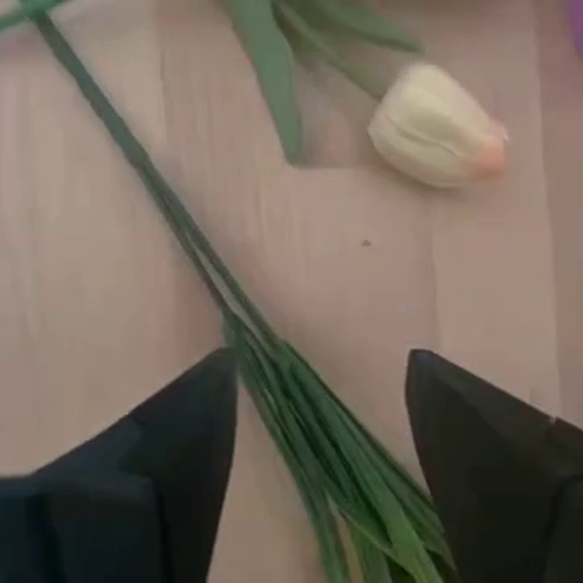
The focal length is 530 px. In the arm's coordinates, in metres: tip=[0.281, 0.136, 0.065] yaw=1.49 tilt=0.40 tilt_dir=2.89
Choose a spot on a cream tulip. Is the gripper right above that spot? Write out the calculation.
Cream tulip: pixel (433, 125)
Going straight down, the gripper lands at: (284, 348)
Error right in the picture ≈ 0.046 m
Error up in the picture ≈ 0.073 m
Picture right, in the arm's axes = (cos(yaw), sin(yaw)) = (cos(1.49), sin(1.49)) = (0.081, 0.997)
Picture up, in the arm's axes = (-sin(yaw), cos(yaw)) = (-0.997, 0.081)
Move = error right × picture right + error up × picture up = 0.046 × (0.081, 0.997) + 0.073 × (-0.997, 0.081) = (-0.069, 0.052) m
Goal = tip + move = (0.281, 0.136) + (-0.069, 0.052) = (0.212, 0.188) m
Length of the move = √((-0.069)² + 0.052²) = 0.086 m
Lined up (within 0.02 m)? 0.086 ≥ 0.02, so no
